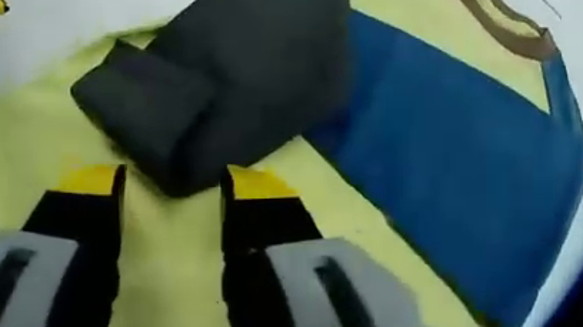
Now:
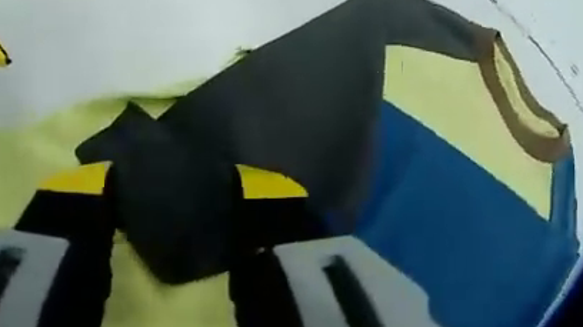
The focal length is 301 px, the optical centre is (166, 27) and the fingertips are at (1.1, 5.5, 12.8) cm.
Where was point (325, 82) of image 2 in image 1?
out of view
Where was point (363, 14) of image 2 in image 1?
out of view
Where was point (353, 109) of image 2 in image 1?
[323, 17]
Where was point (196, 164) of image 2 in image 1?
[183, 83]
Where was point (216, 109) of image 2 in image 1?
[196, 29]
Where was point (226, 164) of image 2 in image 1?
[210, 83]
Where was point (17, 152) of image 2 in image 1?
[16, 111]
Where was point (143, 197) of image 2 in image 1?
[138, 121]
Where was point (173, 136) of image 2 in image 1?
[160, 61]
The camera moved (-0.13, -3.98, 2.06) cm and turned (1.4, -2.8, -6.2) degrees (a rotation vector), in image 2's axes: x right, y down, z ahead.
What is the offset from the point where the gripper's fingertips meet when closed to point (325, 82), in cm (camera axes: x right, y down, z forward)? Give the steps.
Match in image 1: out of view, so can't triangulate
Depth ~ 16.8 cm
Right of the camera ~ 9.9 cm
Down from the camera ~ 3.4 cm
From the fingertips = (right, down, depth) - fingertips = (9.9, 3.4, 16.8) - (1.1, 5.5, 12.8) = (8.8, -2.1, 4.0) cm
Would the fingertips close on that exact spot? no
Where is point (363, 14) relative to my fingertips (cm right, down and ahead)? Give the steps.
Match in image 1: out of view, so can't triangulate
Depth ~ 19.6 cm
Right of the camera ~ 15.1 cm
Down from the camera ~ -1.0 cm
From the fingertips = (right, down, depth) - fingertips = (15.1, -1.0, 19.6) - (1.1, 5.5, 12.8) = (14.0, -6.5, 6.8) cm
Would the fingertips close on that exact spot? no
